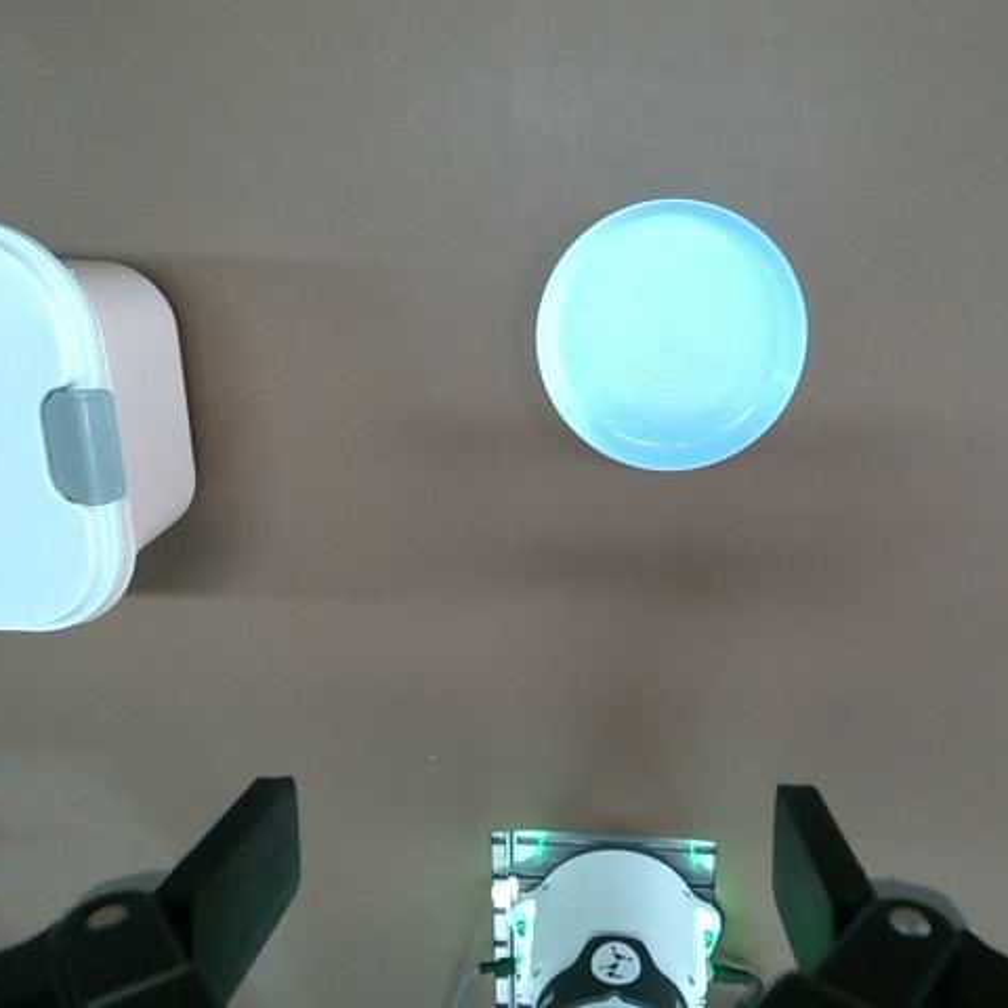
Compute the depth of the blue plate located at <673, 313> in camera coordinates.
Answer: 56.5 centimetres
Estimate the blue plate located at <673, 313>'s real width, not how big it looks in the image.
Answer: 18.5 centimetres
